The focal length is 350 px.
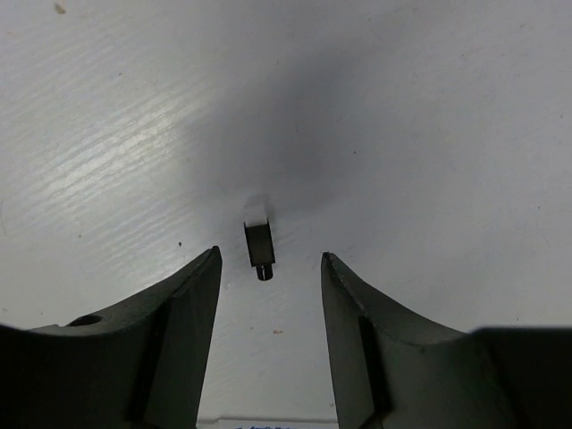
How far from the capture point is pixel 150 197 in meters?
0.17

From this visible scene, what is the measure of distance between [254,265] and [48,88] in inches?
4.92

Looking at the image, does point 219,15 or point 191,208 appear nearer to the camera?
point 219,15

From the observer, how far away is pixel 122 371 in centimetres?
6.2

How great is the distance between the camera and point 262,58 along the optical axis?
16.1 cm

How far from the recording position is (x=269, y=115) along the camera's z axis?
0.560 feet

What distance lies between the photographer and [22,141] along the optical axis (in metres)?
0.16

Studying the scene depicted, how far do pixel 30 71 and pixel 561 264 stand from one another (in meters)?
0.32

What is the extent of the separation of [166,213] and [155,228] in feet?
0.03

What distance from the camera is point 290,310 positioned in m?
0.21

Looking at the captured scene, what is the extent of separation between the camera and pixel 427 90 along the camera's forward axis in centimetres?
17.8

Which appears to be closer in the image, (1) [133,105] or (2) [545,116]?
(1) [133,105]

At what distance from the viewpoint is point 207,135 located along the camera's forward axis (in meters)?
0.17

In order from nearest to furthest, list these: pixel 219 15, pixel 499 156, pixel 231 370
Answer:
pixel 219 15 < pixel 499 156 < pixel 231 370

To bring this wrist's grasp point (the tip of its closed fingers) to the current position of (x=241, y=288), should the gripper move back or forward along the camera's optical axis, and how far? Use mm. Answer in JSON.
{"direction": "forward", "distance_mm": 50}

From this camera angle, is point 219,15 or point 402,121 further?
point 402,121

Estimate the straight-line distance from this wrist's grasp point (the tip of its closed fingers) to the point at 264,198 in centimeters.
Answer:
4.4

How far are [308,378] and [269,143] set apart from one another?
0.15 meters

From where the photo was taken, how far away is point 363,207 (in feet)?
0.64

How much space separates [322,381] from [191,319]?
0.16 meters

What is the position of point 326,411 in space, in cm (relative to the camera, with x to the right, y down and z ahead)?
(2.9, 13.6, 24.2)

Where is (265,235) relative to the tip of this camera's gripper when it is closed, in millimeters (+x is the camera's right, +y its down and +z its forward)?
(-4, -8, 31)

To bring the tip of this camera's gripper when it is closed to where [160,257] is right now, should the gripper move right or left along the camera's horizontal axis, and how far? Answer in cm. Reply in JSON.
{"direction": "left", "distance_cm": 6.0}

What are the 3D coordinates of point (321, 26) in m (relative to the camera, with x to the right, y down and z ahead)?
(0.017, -0.088, 0.161)

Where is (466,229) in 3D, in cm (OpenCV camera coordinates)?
(10.9, 0.8, 21.0)

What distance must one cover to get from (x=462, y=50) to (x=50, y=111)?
199 millimetres

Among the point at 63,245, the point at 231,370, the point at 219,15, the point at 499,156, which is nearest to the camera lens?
the point at 219,15
